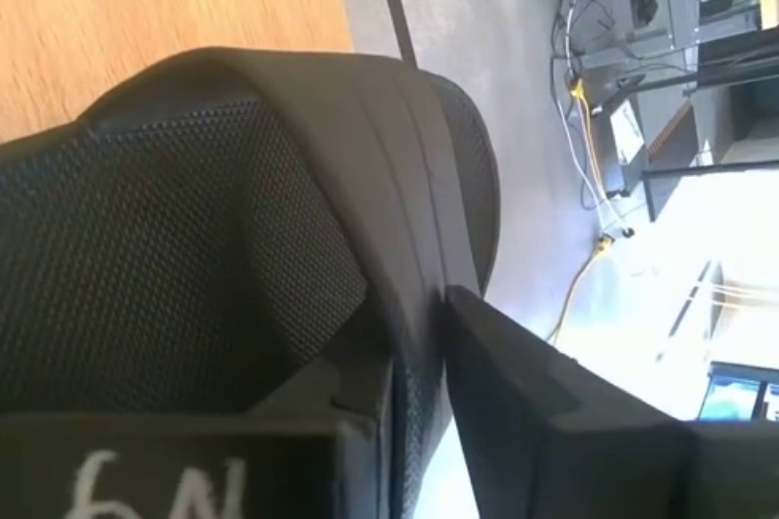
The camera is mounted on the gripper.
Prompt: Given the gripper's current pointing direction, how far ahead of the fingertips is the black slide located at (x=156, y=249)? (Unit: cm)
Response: 1.2 cm.

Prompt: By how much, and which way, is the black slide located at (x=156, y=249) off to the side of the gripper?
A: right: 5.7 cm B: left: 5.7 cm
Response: B: left: 5.7 cm

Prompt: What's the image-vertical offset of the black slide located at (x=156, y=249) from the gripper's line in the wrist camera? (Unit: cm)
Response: Up: 1.0 cm.

